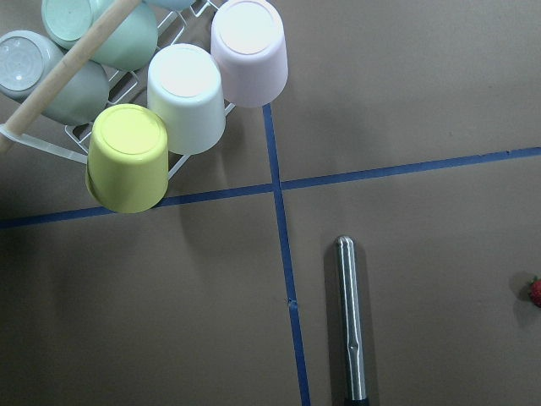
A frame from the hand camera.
how far is the spot at pixel (14, 137) from the spot at pixel (237, 327) in real life
No need to be exact.
Approx. 29 centimeters.

what depth is the spot at pixel (64, 77) at
No need to be exact.
Approx. 30 centimeters.

Of the spot at pixel (90, 98) and the spot at pixel (427, 72), which sits deeper in the scene?
The spot at pixel (427, 72).

Can you tell how far the spot at pixel (174, 47) is from the camera? No need to be exact.
Approx. 31 centimeters.

